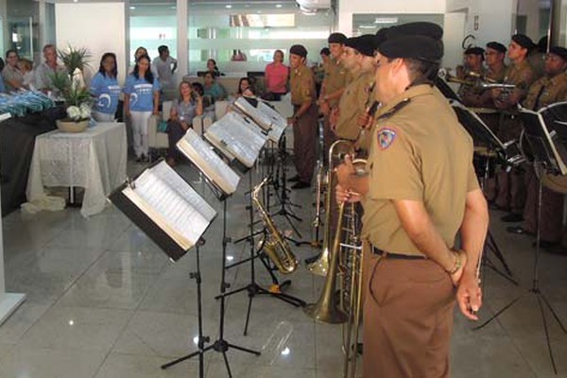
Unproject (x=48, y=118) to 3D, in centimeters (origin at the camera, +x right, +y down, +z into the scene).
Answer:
(-225, -67, 624)

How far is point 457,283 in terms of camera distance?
2.00m

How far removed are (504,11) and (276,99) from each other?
329 centimetres

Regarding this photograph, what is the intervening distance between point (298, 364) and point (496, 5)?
6.39 m

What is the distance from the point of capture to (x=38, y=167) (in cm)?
589

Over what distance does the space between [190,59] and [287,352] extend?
9.19 m

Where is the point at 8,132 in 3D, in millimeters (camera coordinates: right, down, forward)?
(-2444, -499, 5785)

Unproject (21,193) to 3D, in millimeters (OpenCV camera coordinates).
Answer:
(-2418, 39, 6012)

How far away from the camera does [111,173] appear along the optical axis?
21.5ft

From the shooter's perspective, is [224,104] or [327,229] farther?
[224,104]

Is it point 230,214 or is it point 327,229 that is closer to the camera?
point 327,229

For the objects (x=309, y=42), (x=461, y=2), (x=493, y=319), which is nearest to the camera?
(x=493, y=319)

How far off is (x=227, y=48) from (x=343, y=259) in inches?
372

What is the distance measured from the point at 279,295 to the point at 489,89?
2885 mm

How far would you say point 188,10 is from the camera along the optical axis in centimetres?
1145

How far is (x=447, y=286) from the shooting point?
2.01 metres

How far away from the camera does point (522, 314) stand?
3.84 m

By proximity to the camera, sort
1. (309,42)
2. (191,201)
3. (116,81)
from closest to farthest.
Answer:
(191,201)
(116,81)
(309,42)

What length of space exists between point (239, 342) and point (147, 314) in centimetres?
65

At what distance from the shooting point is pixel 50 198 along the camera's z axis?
604 centimetres

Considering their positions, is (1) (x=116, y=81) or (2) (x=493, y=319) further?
(1) (x=116, y=81)

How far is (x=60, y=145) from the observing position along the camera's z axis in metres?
5.88

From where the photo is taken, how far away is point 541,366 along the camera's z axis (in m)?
3.22
